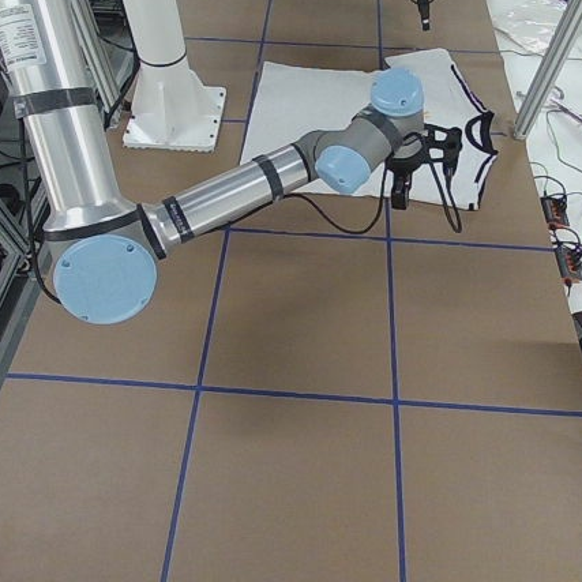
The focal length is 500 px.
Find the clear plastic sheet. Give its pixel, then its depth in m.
(532, 26), 1.958 m
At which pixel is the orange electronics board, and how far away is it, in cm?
(556, 213), 138.0 cm
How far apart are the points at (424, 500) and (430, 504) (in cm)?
1.1
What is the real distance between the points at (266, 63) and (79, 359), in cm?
107.7
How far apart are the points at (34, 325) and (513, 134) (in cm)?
133.1
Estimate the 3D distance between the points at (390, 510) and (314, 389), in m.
0.256
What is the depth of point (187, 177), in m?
1.350
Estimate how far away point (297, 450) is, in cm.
95.4
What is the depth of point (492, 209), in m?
1.296
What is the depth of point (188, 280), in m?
1.173
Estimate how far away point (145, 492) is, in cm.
91.1
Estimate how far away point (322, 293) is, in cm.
114.9
